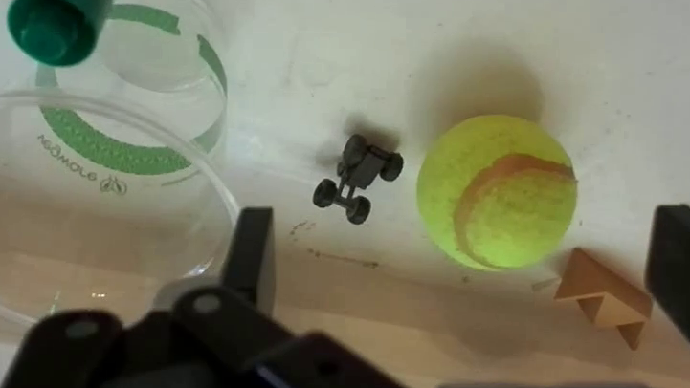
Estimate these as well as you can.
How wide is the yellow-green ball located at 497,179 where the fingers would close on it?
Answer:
Roughly 6.0 cm.
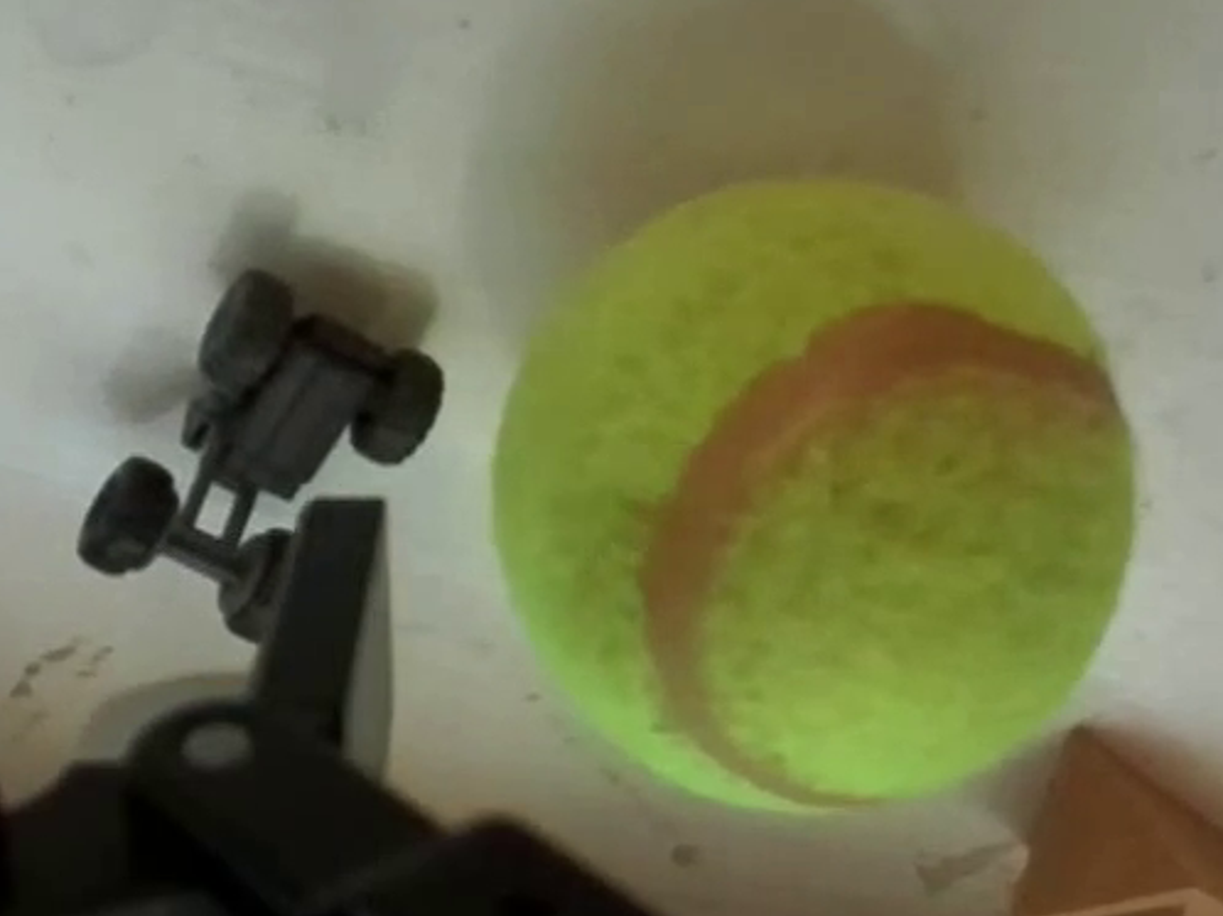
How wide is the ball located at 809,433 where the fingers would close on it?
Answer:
Roughly 5.8 cm.
